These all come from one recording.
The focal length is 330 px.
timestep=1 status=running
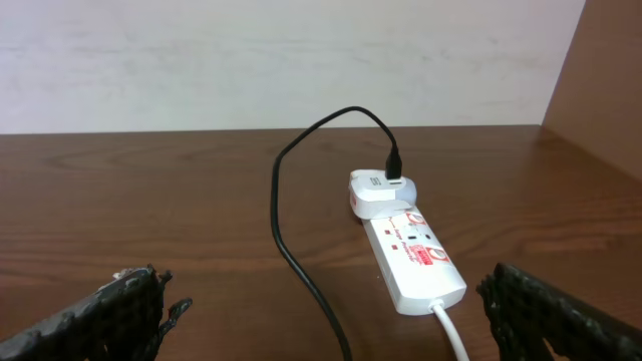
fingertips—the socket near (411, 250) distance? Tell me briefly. Looks like 22.3 cm.
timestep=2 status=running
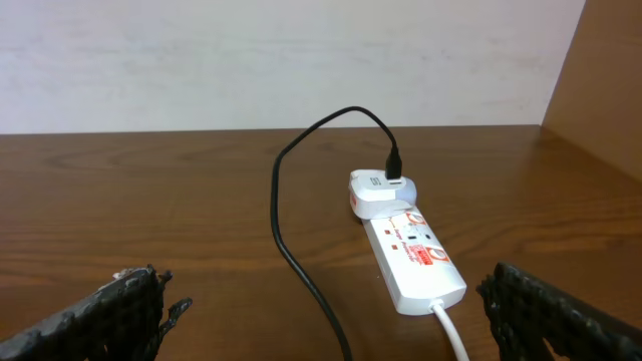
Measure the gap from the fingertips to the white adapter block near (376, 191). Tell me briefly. About 25.9 cm from the white adapter block near (376, 191).
